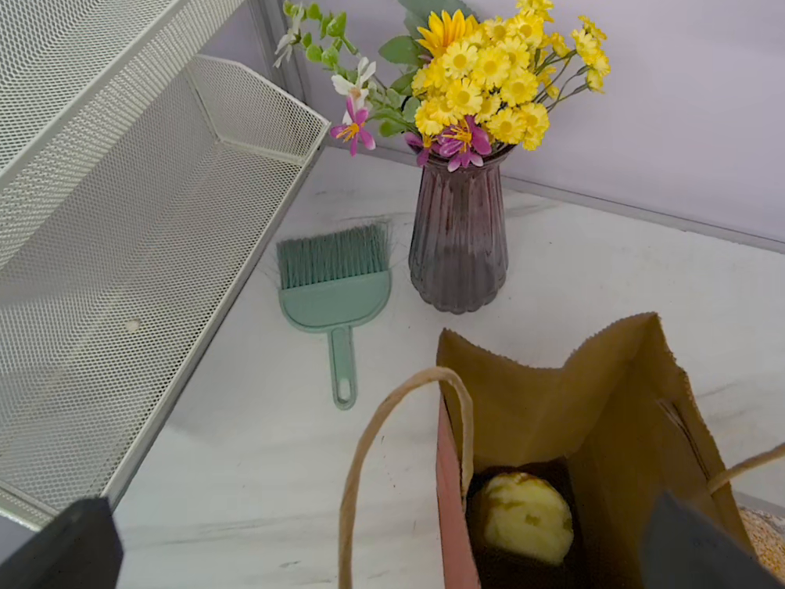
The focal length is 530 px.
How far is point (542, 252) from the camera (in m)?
0.587
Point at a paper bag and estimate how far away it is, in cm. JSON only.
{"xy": [607, 412], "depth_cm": 30.4}
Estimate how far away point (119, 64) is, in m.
0.235
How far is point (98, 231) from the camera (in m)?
0.422
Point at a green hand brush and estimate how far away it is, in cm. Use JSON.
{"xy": [336, 278], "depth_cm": 57.8}
